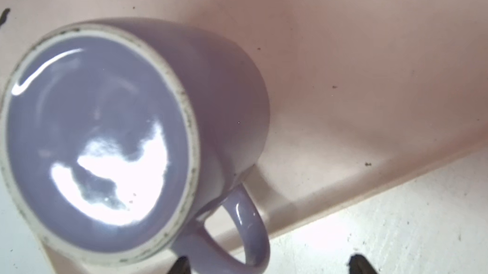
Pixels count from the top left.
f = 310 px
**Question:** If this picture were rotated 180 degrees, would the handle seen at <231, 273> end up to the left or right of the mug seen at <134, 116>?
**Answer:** Left.

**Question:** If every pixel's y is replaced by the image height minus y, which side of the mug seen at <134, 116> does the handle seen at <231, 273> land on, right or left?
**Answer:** Right.

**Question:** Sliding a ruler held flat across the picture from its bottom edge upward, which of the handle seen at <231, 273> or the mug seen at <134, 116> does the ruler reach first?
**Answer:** The handle.

